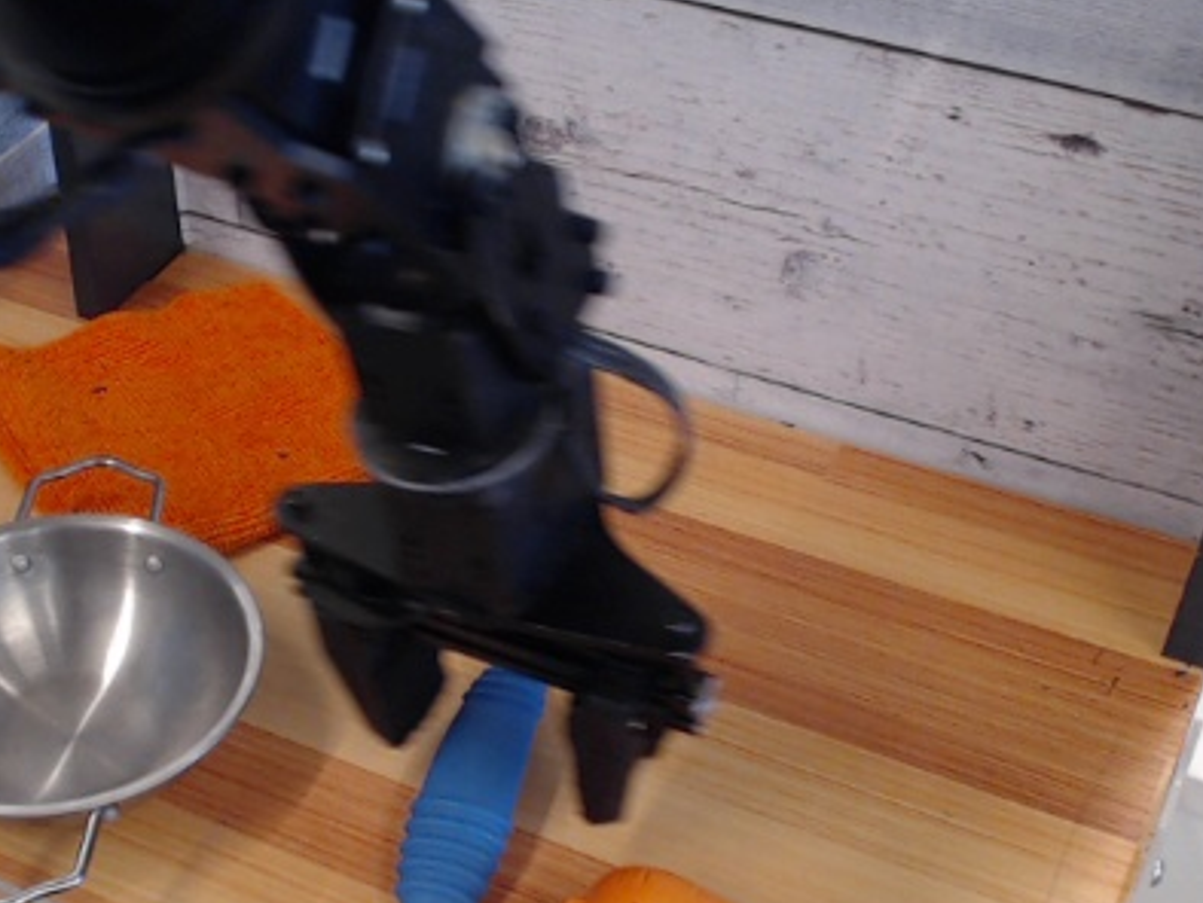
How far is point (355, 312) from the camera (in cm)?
32.6
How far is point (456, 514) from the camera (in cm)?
35.9
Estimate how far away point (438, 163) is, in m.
0.280
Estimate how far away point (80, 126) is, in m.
0.273
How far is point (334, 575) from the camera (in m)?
0.411
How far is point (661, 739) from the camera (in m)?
0.426
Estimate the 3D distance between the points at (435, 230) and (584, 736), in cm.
13.7
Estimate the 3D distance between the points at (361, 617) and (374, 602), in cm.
0.5
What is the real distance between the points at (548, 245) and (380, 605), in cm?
11.3
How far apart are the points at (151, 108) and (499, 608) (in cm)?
16.7
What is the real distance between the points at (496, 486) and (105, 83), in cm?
13.6
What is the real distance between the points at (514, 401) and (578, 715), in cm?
7.3
